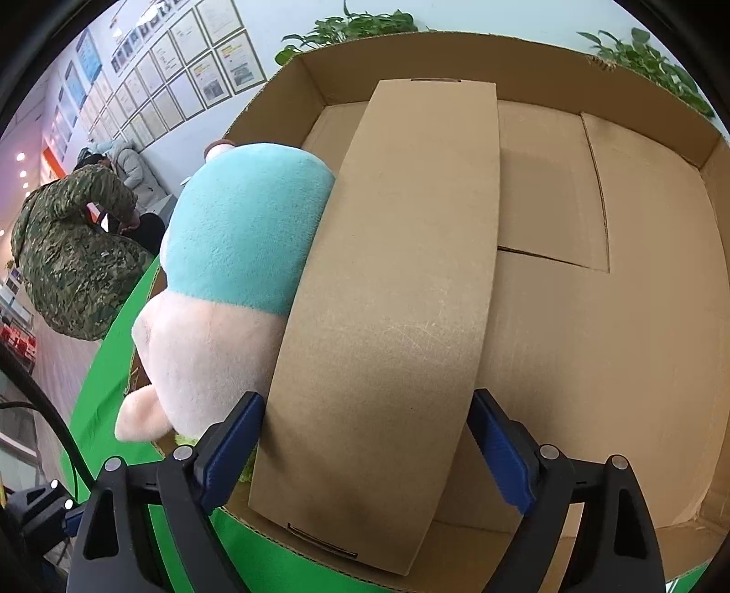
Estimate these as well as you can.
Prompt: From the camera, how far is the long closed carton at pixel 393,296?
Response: 10.2 centimeters

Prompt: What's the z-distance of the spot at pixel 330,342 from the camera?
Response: 10.6 centimeters

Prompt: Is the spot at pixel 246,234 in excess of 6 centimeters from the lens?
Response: yes

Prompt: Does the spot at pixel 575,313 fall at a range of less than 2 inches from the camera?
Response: no

